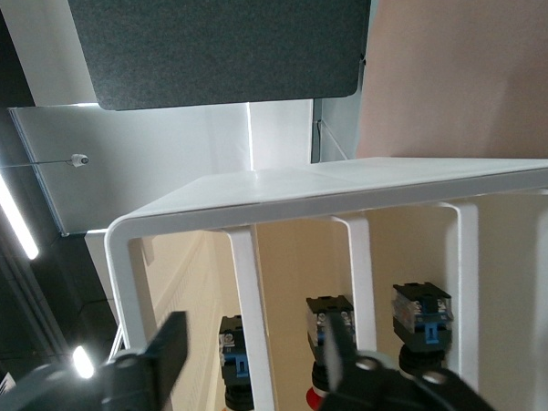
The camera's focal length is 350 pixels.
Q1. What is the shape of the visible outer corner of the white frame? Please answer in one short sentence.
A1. The visible outer corner of the white frame is rounded.

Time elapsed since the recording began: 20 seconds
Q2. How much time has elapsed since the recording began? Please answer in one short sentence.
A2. The elapsed time since the recording began is 20 seconds.

Q3. Depth to the spot at (344, 327), please. In cm, please. Reply in plain English.
A3. 14.2 cm from the camera.

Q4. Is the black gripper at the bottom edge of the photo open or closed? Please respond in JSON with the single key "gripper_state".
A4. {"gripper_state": "open"}

Q5. How far apart are the spot at (468, 148) and the spot @ (233, 354) in real space, point to point (cm)? Reply in plain English.
A5. About 29.1 cm, straight-line.

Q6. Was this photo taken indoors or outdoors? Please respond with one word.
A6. Indoors

